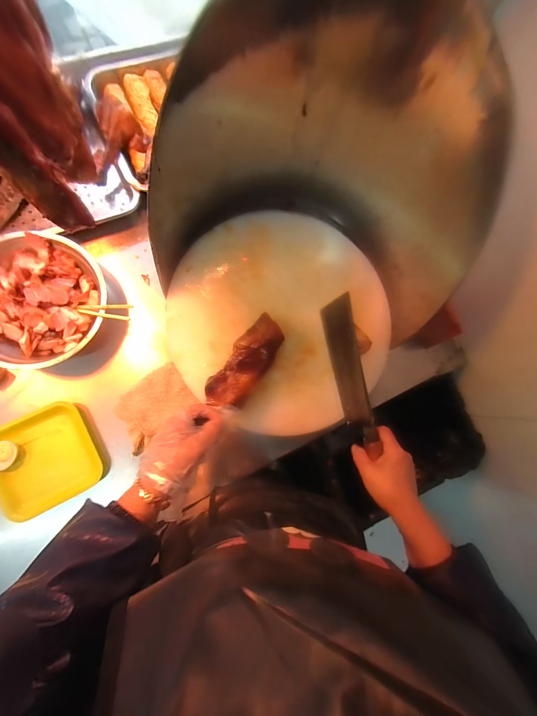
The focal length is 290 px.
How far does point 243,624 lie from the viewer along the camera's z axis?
0.559 ft

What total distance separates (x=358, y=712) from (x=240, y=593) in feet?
0.26

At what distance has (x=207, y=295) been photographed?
1.697ft

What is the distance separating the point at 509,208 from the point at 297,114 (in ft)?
1.22

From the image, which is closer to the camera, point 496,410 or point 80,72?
point 80,72

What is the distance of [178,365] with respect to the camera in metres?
0.49

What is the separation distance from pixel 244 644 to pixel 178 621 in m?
0.04

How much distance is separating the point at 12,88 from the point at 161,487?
35.0 cm

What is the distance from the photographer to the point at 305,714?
0.458ft

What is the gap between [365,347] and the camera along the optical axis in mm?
536

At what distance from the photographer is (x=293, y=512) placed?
1.149 ft

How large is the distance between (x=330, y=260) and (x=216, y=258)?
0.703 ft

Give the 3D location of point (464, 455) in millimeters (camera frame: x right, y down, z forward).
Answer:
(487, 243, 714)

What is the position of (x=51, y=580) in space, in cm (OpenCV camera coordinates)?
(-18.8, 19.2, 24.8)

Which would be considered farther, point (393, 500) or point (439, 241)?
point (439, 241)

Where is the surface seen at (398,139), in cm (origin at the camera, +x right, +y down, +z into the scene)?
(18.2, -30.6, 40.3)

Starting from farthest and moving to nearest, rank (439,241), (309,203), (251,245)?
1. (309,203)
2. (251,245)
3. (439,241)

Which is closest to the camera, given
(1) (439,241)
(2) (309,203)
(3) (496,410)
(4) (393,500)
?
(4) (393,500)

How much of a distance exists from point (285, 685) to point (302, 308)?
472mm

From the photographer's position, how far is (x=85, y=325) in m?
0.51

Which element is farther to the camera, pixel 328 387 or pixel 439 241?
pixel 328 387

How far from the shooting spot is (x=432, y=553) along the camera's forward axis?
12.87 inches

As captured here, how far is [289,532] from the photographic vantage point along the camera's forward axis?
0.26m
